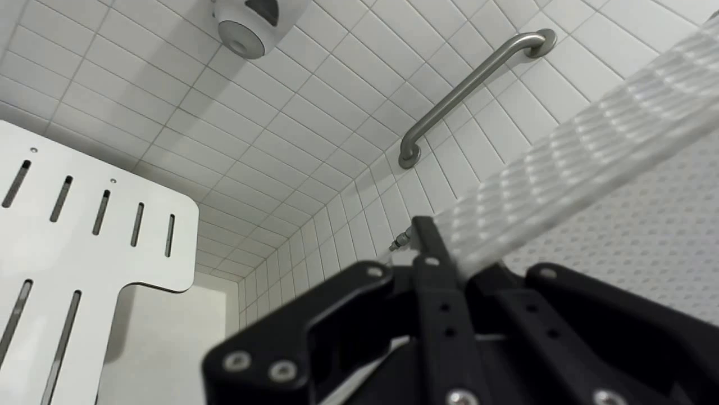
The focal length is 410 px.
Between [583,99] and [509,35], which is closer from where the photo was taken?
[583,99]

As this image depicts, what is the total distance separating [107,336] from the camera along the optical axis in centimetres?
88.2

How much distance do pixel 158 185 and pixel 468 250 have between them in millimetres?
1376

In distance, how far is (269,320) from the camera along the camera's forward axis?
0.098 metres

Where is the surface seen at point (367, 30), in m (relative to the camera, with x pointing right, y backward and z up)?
(0.018, -1.127, 0.472)

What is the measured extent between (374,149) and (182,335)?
1.039 metres

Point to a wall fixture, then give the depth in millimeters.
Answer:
[242,37], 951 millimeters

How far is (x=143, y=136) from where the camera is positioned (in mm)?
1248

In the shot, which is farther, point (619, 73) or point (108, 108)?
point (108, 108)

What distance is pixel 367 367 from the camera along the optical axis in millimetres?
115

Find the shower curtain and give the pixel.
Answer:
(618, 208)

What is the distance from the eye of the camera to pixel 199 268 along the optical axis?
176.8 centimetres

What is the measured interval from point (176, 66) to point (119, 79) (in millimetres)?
151

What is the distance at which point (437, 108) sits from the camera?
4.033 ft

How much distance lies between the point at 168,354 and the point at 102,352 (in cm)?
73.3

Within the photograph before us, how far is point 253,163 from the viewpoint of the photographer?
4.630 feet

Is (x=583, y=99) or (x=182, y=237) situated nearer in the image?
(x=583, y=99)

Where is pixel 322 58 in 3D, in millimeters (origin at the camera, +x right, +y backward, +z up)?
(-107, -1170, 408)

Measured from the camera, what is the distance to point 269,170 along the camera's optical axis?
1450mm
